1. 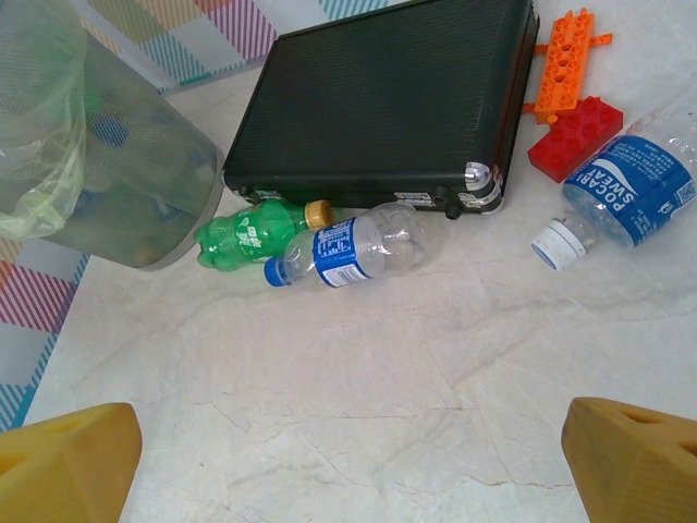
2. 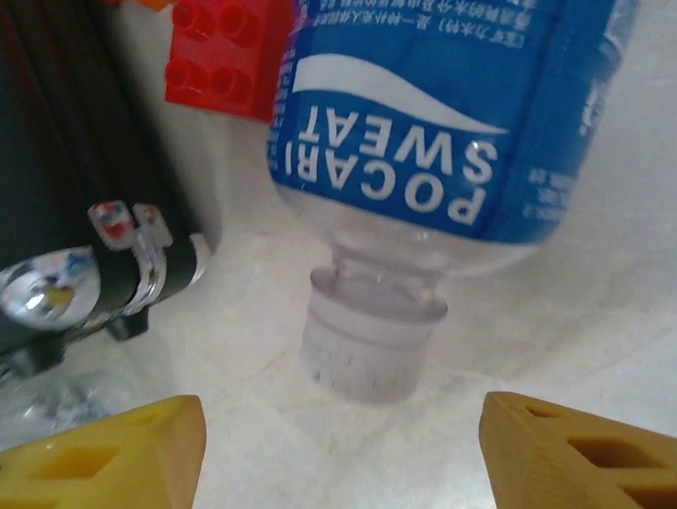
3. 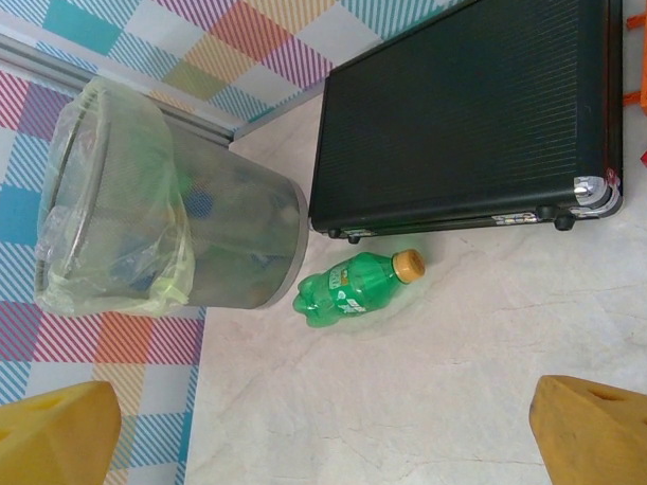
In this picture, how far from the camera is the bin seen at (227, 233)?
49.2 cm
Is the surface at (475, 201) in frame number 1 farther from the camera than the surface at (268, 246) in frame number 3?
no
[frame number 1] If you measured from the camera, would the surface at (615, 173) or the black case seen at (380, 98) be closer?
the surface at (615, 173)
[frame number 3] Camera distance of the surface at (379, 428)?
43.0 cm
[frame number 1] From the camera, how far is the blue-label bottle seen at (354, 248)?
35.3 cm
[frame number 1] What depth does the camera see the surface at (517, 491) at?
28.1 cm
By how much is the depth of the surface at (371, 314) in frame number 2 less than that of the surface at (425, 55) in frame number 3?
31.4 cm
